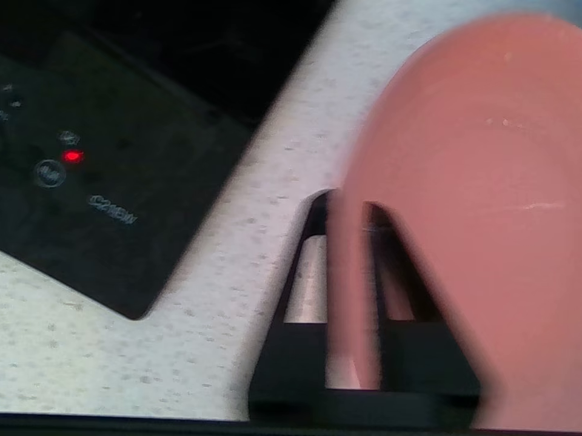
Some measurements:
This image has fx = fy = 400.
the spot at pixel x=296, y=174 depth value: 19.7 cm
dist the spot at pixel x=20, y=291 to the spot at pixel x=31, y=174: 5.3 cm
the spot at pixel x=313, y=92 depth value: 19.5 cm
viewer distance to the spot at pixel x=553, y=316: 20.2 cm
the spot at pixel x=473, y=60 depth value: 17.4 cm
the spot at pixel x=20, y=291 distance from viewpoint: 18.1 cm
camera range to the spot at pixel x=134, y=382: 18.8 cm
